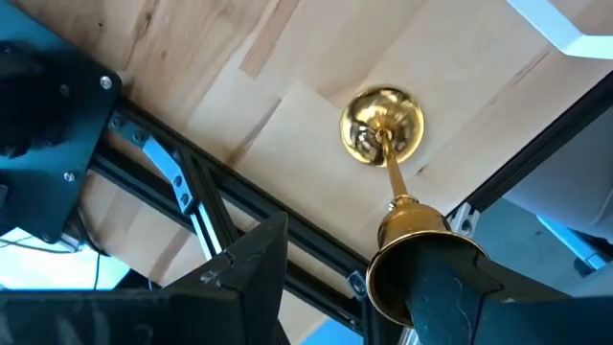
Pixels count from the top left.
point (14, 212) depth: 12.6 inches.
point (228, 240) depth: 9.2 inches.
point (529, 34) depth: 8.7 inches.
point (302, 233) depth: 12.0 inches.
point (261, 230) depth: 3.5 inches.
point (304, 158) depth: 11.3 inches.
